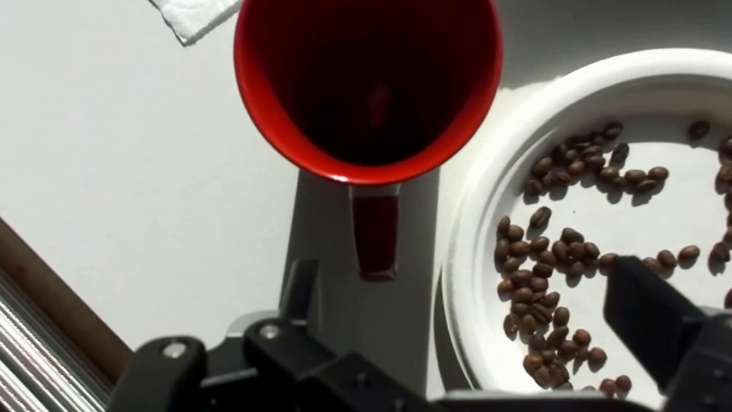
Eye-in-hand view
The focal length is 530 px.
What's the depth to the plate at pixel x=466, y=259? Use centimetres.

26.8 cm

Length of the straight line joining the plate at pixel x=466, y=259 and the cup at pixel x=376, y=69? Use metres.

0.103 m

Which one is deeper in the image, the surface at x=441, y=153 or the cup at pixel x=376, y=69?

the cup at pixel x=376, y=69

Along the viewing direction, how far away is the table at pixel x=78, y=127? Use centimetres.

29.3 cm

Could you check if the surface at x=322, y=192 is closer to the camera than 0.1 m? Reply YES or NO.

NO

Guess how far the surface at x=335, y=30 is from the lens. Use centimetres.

22.4 cm

